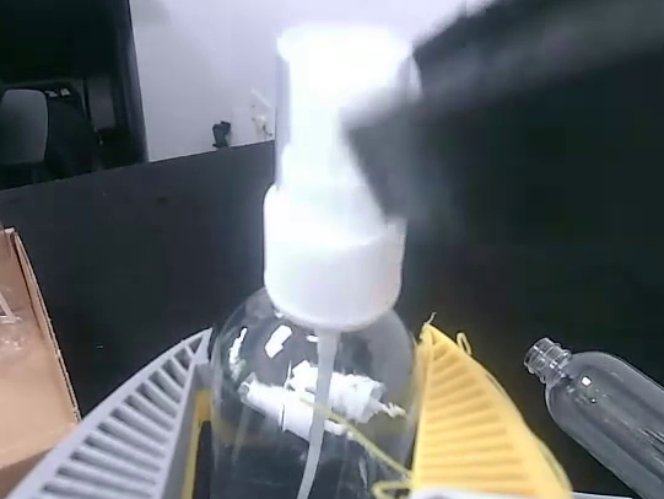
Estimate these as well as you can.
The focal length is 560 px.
Say the depth of the surface at (141, 331).
321 mm
farther from camera: the surface at (370, 218) or the surface at (190, 326)?
the surface at (190, 326)
What's the camera's distance to the surface at (157, 301)?
344 mm
Give me the depth of the surface at (347, 327).
95 mm
How far away does the surface at (632, 271) sit from the point where this was shot?
409 mm
how far is the surface at (157, 301) from the surface at (190, 326) in real life
33 mm
How far is the surface at (484, 452) from me, looking through this camera?
89 mm
